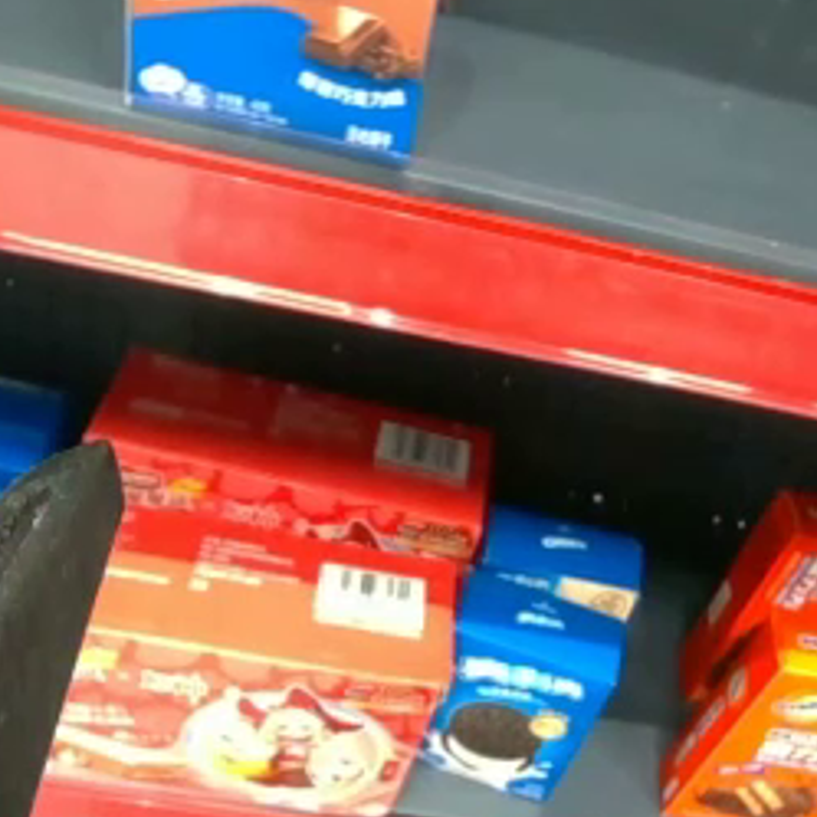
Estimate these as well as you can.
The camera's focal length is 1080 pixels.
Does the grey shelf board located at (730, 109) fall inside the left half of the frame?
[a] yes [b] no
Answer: b
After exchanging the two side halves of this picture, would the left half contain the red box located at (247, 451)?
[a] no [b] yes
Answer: a
